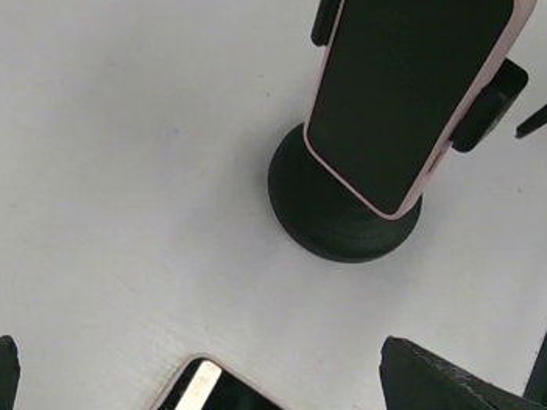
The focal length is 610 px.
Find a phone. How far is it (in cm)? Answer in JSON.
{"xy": [438, 3], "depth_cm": 23.7}
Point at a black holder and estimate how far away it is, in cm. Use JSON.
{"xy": [323, 217], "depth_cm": 41.0}
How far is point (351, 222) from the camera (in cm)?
40.9
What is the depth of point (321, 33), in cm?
29.6
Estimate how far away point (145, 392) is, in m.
0.380
